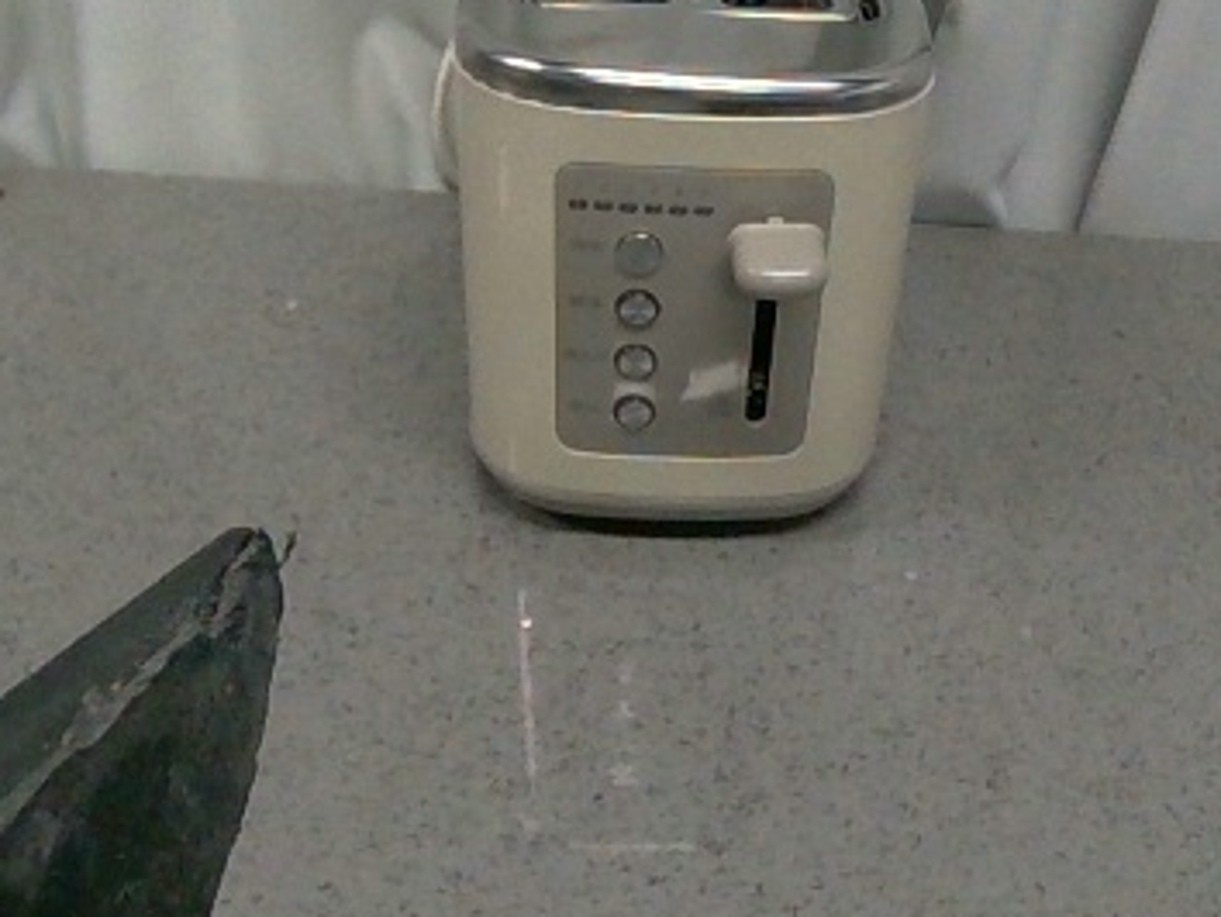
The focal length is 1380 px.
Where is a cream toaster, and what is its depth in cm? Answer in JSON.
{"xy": [691, 56], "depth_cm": 40.5}
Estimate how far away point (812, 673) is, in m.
0.452
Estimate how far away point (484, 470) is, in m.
0.526
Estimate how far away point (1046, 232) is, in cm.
71.3
